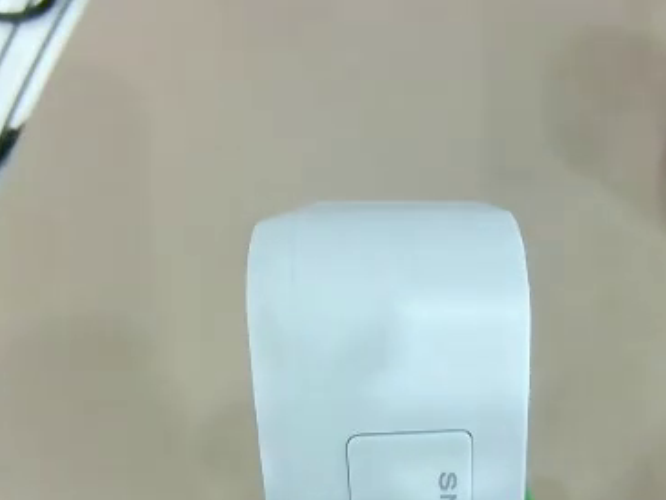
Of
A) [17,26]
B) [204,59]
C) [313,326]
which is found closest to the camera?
[313,326]

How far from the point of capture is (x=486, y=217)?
10.7 cm

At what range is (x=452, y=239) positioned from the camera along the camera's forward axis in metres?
0.103

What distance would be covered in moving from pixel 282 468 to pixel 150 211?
23.0 cm

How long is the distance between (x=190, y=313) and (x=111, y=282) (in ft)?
0.139

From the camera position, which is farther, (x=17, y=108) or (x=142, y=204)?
(x=17, y=108)

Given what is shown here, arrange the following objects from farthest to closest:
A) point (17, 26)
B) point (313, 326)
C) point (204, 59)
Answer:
1. point (17, 26)
2. point (204, 59)
3. point (313, 326)

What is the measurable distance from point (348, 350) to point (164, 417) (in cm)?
24.6

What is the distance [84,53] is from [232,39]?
7.4cm

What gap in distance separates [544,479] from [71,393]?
0.253 m

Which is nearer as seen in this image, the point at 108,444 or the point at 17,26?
the point at 108,444

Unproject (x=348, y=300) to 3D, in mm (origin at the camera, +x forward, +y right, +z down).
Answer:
(99, 2, 8)

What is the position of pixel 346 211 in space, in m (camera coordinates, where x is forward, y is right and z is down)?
(0.109, 0.002, -0.006)

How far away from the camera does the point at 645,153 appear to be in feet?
1.021

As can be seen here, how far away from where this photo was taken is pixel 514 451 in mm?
101

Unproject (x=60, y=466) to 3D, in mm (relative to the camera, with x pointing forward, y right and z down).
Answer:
(322, -148, 111)

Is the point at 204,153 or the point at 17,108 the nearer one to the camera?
the point at 204,153

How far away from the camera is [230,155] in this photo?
1.016ft

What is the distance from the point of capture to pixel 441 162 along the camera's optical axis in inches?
12.24

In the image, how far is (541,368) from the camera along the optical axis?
0.320 m

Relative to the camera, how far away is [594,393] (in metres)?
0.322

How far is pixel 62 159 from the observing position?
0.309 metres
